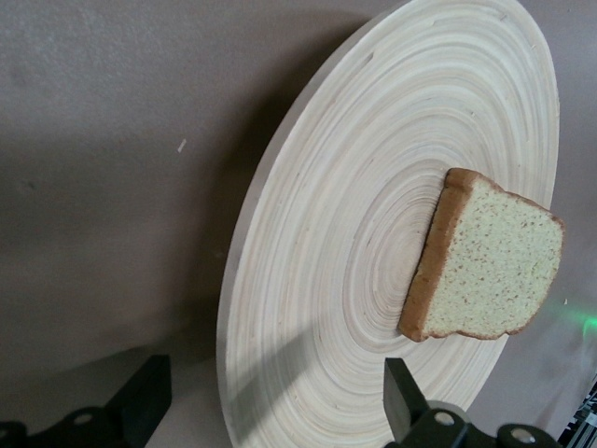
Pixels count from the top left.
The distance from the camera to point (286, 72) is 15.7 centimetres.
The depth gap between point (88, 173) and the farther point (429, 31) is 3.6 centimetres.
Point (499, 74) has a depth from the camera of 21.2 centimetres.
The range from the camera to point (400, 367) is 13.9 centimetres.
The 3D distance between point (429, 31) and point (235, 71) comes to 8.6 centimetres.
